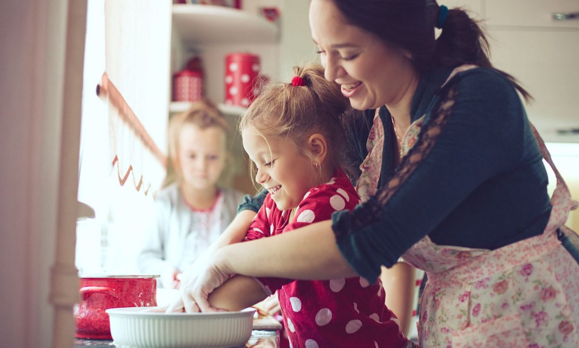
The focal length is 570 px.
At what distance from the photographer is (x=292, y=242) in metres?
0.70

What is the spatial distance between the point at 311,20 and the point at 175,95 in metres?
2.05

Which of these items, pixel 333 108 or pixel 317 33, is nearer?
pixel 317 33

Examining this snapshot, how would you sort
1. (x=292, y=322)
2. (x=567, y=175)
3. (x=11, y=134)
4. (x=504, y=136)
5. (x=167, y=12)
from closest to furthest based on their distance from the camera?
(x=11, y=134), (x=504, y=136), (x=292, y=322), (x=167, y=12), (x=567, y=175)

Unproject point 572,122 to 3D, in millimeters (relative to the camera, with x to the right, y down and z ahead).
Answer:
(1261, -232, 2555)

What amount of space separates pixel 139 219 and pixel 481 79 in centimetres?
211

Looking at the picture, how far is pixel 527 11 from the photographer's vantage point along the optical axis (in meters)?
2.57

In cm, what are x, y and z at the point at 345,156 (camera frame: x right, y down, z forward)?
(11, -3, 110)

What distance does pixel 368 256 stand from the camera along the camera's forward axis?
68 cm

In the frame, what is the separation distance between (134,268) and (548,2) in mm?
2169

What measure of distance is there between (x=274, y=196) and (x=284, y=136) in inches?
4.3

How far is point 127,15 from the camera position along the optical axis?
3.90 ft

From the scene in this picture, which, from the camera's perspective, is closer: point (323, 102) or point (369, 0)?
point (369, 0)

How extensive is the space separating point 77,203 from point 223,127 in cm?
196

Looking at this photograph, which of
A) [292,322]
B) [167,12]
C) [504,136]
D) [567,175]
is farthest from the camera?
[567,175]

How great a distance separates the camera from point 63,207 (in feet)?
2.02

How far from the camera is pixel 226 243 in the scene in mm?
1055

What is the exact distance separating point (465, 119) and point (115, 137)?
601 mm

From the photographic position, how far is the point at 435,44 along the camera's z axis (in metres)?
0.88

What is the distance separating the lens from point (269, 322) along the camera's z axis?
3.60ft

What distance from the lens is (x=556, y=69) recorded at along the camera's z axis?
2576mm

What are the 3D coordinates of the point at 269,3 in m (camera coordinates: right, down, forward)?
(-0.10, -0.91, 3.06)

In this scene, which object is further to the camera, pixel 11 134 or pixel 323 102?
pixel 323 102
